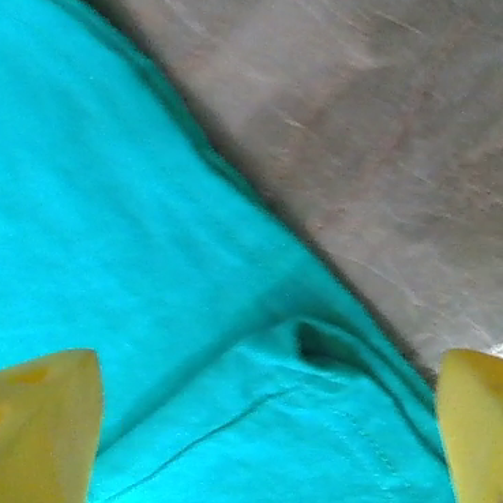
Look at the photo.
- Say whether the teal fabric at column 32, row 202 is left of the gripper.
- yep
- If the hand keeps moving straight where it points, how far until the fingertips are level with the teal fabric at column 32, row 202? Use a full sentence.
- The forward distance from the fingertips along the gripper's axis to the teal fabric at column 32, row 202 is 2.2 in.
